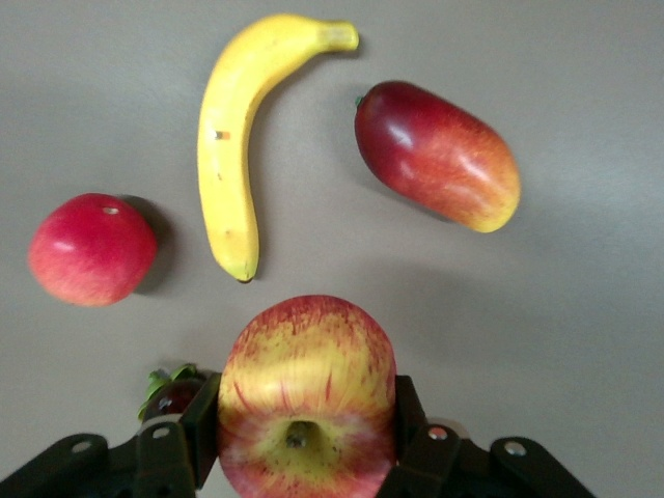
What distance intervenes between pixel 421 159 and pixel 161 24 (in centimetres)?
21.0

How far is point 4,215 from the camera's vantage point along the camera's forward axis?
32.6cm

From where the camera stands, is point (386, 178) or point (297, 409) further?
point (386, 178)

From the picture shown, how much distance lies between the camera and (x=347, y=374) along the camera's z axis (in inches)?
4.89

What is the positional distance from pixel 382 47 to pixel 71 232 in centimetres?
24.0

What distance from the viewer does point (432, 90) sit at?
27.8cm

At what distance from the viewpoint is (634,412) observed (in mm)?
321

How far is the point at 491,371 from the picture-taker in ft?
1.061

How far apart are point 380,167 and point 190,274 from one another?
0.585 ft

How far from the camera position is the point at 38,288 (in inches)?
13.37

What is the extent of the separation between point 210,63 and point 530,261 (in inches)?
10.88

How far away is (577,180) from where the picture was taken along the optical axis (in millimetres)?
284

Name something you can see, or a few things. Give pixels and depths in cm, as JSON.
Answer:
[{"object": "pink-red fruit", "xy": [92, 249], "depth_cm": 25.9}, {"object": "apple", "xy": [307, 397], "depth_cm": 12.1}]

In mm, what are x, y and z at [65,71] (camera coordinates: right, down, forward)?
(-200, -135, 295)

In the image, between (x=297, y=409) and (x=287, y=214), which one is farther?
(x=287, y=214)

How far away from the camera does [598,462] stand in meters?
0.334

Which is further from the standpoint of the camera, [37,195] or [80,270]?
[37,195]

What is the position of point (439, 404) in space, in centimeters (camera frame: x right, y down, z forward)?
(8.7, 12.6, 33.4)
